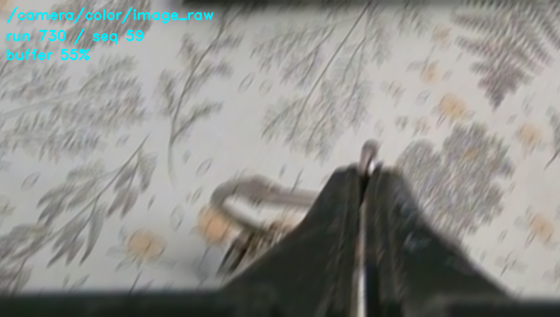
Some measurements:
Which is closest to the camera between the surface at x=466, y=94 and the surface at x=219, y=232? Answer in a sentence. Between the surface at x=466, y=94 and the surface at x=219, y=232, the lens is nearest to the surface at x=219, y=232.
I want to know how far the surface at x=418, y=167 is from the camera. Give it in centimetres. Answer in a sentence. From the viewpoint of this photo, the surface at x=418, y=167 is 38.7 centimetres away.
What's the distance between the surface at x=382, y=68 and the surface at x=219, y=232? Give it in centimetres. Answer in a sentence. The vector from the surface at x=382, y=68 to the surface at x=219, y=232 has a length of 14.3 centimetres.
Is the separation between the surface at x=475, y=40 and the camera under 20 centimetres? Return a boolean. false
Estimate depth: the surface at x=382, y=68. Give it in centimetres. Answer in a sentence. The estimated depth of the surface at x=382, y=68 from the camera is 40.0 centimetres.
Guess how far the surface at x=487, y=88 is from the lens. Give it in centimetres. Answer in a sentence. From the viewpoint of this photo, the surface at x=487, y=88 is 41.3 centimetres away.
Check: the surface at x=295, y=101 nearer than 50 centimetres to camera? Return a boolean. true
